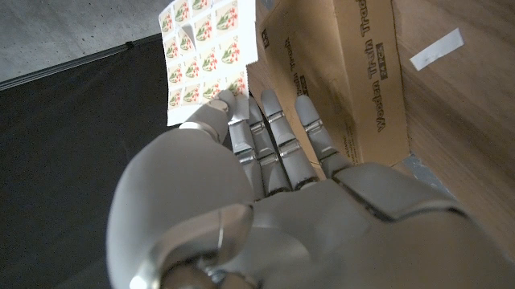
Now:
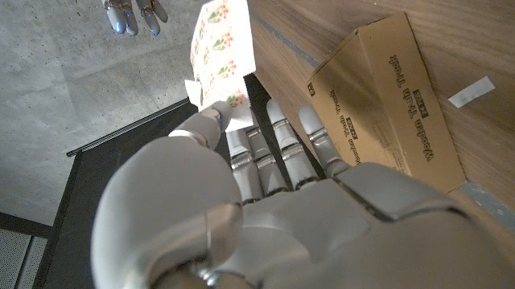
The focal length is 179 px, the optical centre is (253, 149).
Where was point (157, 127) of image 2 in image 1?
[82, 77]
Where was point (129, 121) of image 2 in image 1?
[41, 66]
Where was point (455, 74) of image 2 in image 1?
[424, 25]
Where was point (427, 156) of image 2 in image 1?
[379, 126]
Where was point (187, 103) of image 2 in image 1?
[124, 50]
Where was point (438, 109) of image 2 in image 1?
[397, 71]
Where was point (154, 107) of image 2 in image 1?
[79, 52]
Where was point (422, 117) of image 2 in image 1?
[380, 79]
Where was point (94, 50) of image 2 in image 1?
out of view
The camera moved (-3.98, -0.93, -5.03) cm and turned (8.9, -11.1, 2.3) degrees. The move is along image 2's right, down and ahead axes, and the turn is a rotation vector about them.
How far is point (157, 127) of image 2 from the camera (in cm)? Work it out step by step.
Same point in image 1: (82, 77)
Lens distortion: small, but non-square pixels can throw off triangulation
Depth ≈ 81.1 cm
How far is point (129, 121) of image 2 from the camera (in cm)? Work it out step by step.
Same point in image 1: (41, 66)
Lens distortion: small, but non-square pixels can throw off triangulation
Depth ≈ 94.9 cm
